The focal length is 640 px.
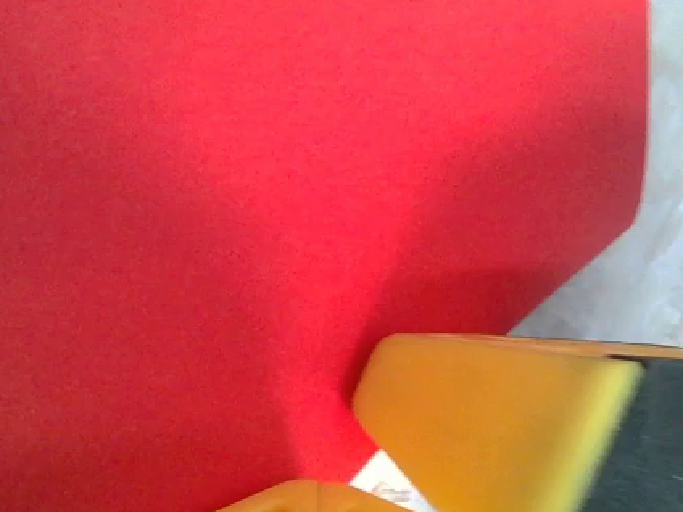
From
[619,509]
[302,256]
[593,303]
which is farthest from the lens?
[593,303]

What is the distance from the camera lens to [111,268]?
0.075 metres

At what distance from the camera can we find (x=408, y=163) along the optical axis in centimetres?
10.7

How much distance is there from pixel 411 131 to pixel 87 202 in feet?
0.182

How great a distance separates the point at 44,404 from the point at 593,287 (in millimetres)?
142

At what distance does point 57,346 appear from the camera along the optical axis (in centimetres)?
7.2

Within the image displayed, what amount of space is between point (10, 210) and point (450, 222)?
7.4cm

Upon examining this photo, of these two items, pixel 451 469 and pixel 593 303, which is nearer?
pixel 451 469

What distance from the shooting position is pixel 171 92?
3.02 inches

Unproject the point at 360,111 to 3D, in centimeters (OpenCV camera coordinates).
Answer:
(0.3, -2.2, 9.9)

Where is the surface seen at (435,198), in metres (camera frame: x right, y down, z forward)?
(0.016, -0.010, 0.113)

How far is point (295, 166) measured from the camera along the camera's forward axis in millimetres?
91

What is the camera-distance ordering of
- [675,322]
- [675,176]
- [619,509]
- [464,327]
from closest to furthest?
[619,509] < [464,327] < [675,176] < [675,322]

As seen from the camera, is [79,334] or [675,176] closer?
[79,334]

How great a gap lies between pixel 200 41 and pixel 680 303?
210 millimetres

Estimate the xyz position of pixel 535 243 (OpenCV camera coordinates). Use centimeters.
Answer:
(4.2, -0.3, 14.1)

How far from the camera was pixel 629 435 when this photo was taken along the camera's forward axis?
72mm

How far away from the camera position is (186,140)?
79mm

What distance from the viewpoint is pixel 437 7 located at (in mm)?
107

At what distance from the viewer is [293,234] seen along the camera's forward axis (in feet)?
0.299

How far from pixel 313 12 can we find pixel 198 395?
0.055 meters

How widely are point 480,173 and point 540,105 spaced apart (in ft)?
0.076

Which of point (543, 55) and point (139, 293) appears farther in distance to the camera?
point (543, 55)
